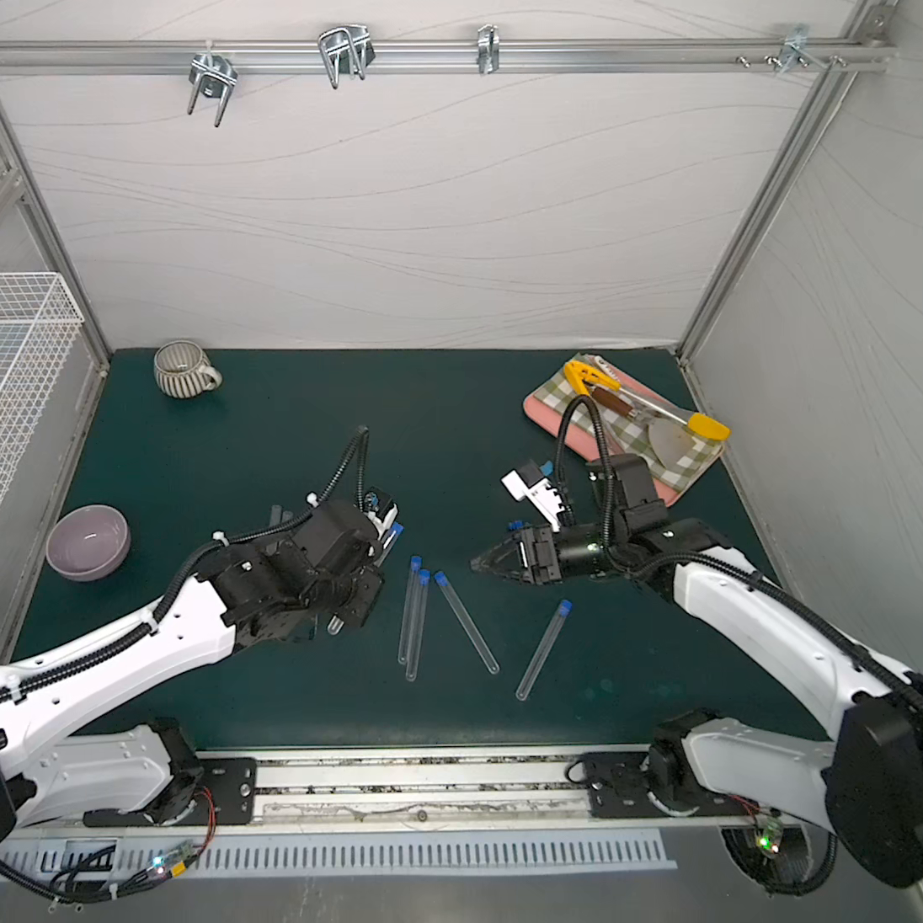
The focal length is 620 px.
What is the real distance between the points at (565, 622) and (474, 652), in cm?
13.9
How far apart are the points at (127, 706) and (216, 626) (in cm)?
8.8
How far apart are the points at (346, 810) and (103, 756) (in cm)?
32.1
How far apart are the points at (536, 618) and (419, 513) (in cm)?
28.7
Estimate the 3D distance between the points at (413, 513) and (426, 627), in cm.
24.4
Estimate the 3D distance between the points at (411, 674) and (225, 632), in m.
0.412
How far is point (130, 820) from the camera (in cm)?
72.3
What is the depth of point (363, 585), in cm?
68.3
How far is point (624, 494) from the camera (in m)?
0.665
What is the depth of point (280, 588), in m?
0.545
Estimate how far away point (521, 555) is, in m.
0.692
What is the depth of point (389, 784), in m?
0.761
